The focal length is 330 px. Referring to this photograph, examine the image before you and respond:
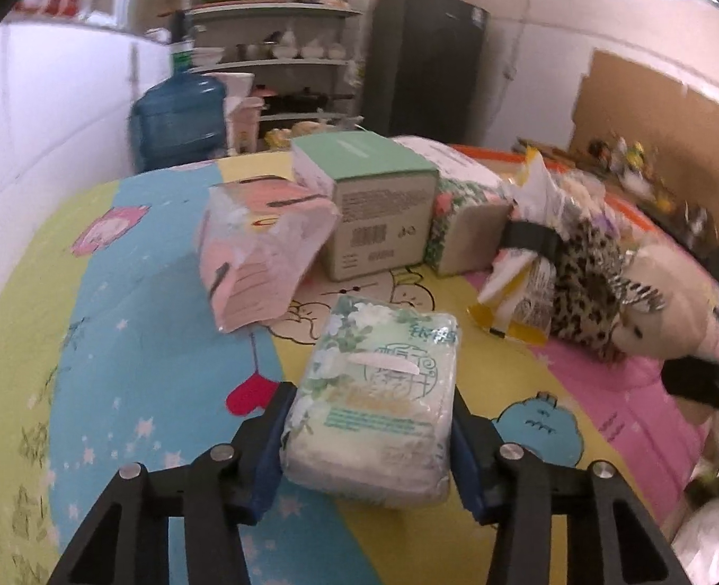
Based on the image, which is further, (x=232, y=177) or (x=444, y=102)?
(x=444, y=102)

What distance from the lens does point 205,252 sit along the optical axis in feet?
0.56

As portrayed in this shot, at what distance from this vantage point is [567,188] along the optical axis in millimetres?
281

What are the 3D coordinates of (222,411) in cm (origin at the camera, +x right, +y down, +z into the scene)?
(-5.8, 5.0, 12.3)

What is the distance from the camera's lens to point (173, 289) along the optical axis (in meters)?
0.18

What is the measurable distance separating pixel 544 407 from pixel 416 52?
1.97m

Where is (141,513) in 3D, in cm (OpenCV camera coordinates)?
(-5.0, 4.9, 4.8)

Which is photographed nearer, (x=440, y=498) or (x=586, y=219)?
(x=440, y=498)

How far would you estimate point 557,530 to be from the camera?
3.51 inches

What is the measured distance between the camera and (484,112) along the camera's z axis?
1889 mm

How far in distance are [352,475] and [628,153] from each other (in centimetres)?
174.2

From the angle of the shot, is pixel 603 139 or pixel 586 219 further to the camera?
pixel 603 139

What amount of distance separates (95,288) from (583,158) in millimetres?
1605

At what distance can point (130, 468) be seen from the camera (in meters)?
0.06

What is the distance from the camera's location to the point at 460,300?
0.19 meters

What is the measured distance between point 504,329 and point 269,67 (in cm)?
213.6

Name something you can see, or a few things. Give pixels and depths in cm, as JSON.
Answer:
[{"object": "soft tissue pack", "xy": [372, 401], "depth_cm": 9.6}, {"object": "cartoon-printed cloth", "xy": [122, 357], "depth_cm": 13.4}]

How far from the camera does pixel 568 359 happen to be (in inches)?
6.38
